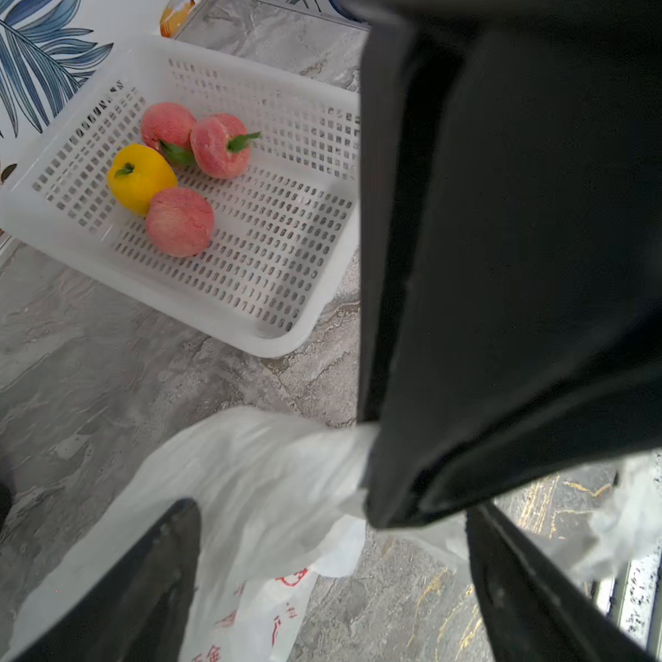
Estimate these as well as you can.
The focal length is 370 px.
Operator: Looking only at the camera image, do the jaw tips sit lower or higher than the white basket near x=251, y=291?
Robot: lower
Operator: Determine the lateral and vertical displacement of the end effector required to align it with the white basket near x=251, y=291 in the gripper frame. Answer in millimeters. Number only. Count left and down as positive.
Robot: 95, 87
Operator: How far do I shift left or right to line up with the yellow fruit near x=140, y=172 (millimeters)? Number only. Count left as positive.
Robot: 217
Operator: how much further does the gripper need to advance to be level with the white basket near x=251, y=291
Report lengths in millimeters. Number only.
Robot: 331
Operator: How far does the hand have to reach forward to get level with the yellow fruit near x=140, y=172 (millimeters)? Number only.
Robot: 376
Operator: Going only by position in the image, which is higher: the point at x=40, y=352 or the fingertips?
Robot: the point at x=40, y=352
